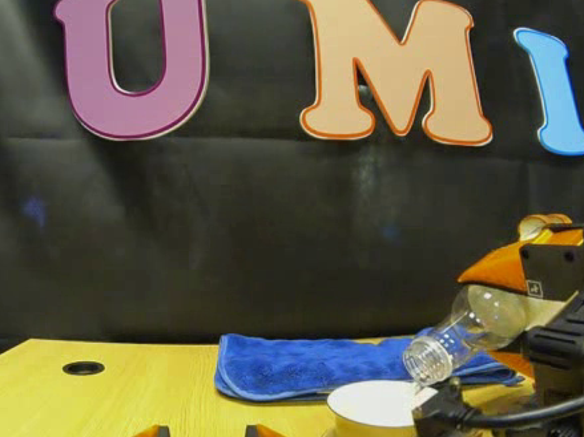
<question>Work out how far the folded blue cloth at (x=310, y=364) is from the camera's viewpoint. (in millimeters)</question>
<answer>398</answer>
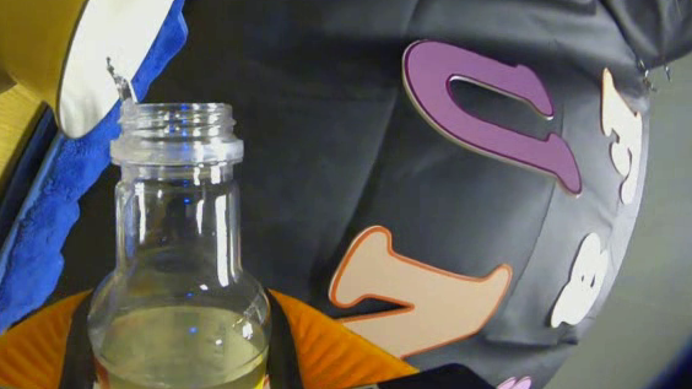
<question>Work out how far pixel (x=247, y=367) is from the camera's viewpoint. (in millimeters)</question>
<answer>112</answer>
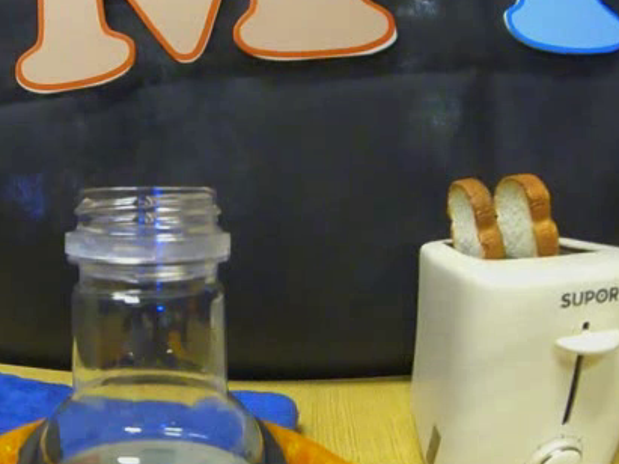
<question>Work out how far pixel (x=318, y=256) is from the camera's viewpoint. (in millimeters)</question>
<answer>453</answer>
